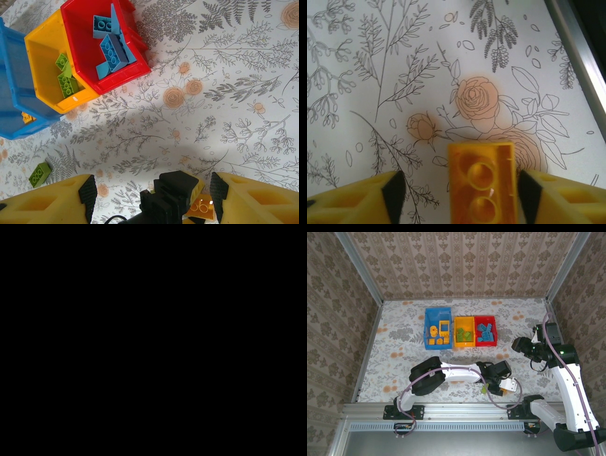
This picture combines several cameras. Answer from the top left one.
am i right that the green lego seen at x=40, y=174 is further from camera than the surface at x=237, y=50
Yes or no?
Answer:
yes
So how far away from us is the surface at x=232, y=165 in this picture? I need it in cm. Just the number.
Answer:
29.1
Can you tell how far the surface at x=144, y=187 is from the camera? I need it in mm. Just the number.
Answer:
358
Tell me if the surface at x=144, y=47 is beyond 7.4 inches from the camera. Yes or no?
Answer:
yes
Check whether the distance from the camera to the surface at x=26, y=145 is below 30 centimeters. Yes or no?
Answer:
no
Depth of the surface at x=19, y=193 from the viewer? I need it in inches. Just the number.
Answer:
21.0
